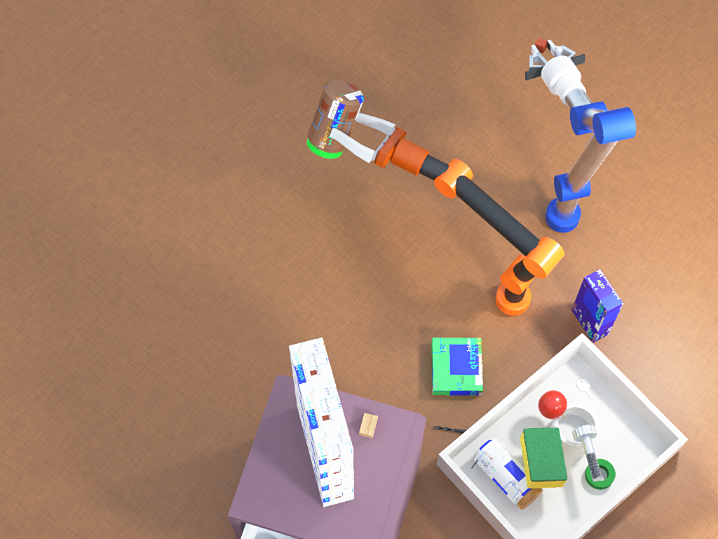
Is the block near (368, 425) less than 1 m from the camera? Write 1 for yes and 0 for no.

0

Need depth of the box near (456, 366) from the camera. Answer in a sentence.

Relative to the camera, the box near (456, 366) sits at a depth of 2.63 m.

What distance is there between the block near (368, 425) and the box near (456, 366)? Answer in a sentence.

As the crow flies, the block near (368, 425) to the box near (456, 366) is 0.43 m.

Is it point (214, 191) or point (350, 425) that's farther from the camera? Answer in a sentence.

In this photo, of point (214, 191) and point (350, 425), the more distant one is point (214, 191).

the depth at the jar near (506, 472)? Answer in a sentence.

Looking through the camera, the jar near (506, 472) is about 2.50 m away.

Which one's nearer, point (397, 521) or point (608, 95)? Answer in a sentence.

Between point (397, 521) and point (608, 95), the lens is nearest to point (397, 521).

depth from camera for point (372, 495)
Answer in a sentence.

Relative to the camera, point (372, 495) sits at a depth of 2.22 m.

